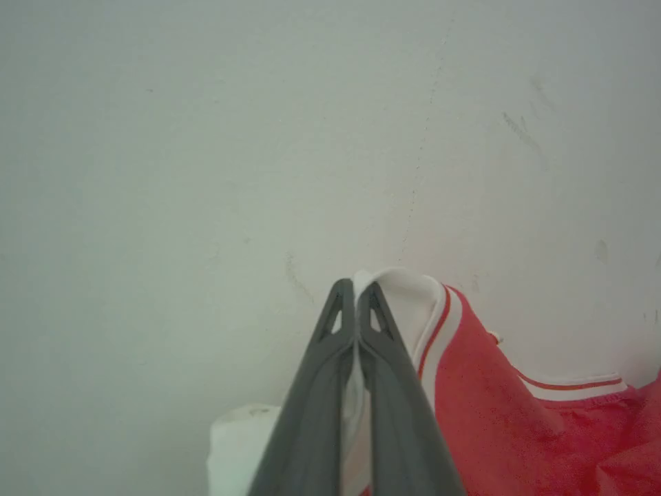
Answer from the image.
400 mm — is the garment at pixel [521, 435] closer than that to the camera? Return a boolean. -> true
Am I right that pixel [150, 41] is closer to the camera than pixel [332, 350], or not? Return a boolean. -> false
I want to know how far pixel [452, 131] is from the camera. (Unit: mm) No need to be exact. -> Looks like 175 mm.
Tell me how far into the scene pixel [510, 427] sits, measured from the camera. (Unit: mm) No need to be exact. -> 208 mm or so.
